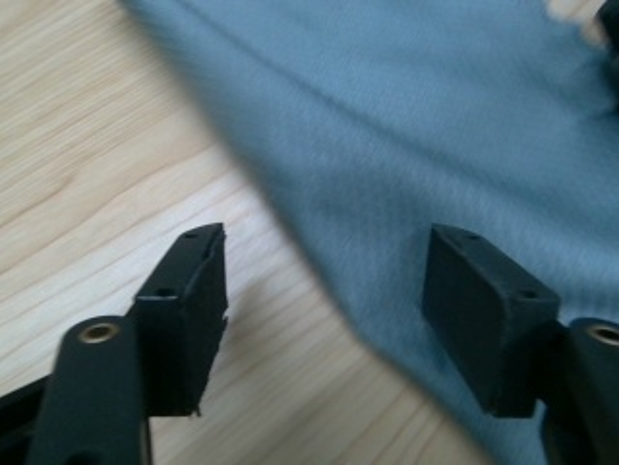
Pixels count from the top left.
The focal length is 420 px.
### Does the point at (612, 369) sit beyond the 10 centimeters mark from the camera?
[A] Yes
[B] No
B

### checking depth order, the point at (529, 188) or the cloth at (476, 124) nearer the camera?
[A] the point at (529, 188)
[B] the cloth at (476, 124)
A

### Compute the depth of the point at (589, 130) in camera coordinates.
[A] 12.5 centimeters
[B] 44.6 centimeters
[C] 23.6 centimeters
A

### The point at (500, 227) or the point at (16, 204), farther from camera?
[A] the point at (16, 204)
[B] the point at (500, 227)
A

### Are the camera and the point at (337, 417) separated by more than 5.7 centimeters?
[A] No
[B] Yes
B

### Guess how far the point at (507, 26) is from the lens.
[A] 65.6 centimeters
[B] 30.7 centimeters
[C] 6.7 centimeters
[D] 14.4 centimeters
D

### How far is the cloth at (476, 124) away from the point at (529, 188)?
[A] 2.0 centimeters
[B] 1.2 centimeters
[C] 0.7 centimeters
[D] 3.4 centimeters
D

